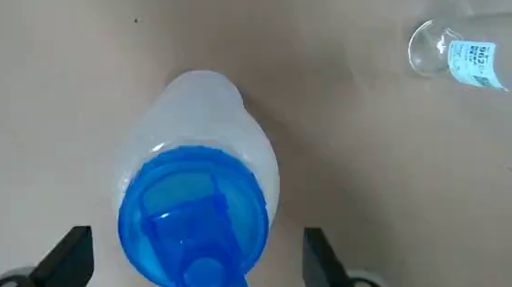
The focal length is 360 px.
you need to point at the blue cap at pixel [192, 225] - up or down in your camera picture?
In the picture, up.
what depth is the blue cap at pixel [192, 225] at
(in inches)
The depth is 5.3 inches.
